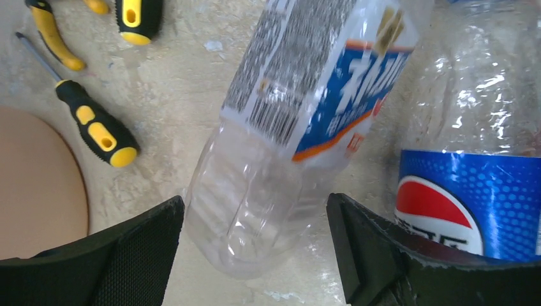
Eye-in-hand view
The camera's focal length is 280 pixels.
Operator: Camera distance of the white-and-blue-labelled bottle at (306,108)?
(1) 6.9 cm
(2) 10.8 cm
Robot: 2
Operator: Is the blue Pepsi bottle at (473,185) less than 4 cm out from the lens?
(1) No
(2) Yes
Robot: 1
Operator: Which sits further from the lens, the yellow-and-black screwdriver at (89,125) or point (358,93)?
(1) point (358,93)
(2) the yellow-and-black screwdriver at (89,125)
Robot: 2
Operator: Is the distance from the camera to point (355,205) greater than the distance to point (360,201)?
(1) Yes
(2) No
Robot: 2
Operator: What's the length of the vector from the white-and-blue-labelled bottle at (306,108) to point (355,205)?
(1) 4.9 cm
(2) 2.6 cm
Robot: 1
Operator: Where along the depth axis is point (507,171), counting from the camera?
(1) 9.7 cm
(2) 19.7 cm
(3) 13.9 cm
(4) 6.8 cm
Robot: 1
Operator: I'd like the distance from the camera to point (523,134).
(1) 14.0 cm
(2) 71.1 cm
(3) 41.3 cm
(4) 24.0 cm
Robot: 1
